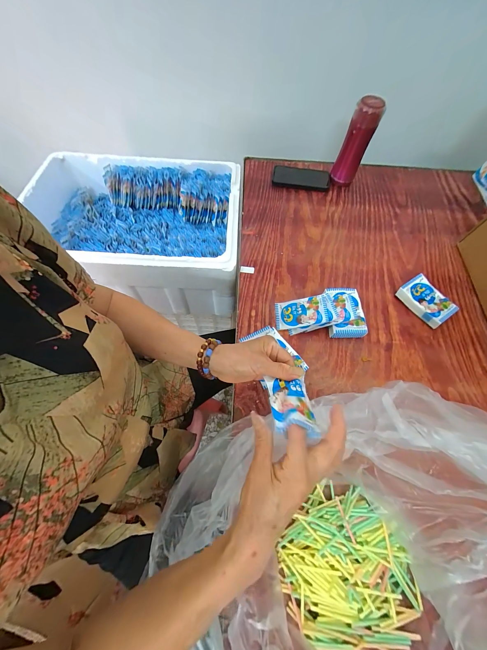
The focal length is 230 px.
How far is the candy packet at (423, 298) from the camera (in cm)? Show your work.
Edges: (404, 283), (445, 321)
Physical span ≈ 12.3 cm
Apparent span = sqrt((445 - 404)^2 + (321 - 283)^2) = 56 px
Depth = focal length * physical span / apparent span = 230 * 12.3 / 56 = 50.5 cm
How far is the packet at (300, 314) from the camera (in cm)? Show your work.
Edges: (275, 318), (330, 307)
Physical span ≈ 11.7 cm
Apparent span = sqrt((330 - 275)^2 + (318 - 307)^2) = 56 px
Depth = focal length * physical span / apparent span = 230 * 11.7 / 56 = 48.1 cm
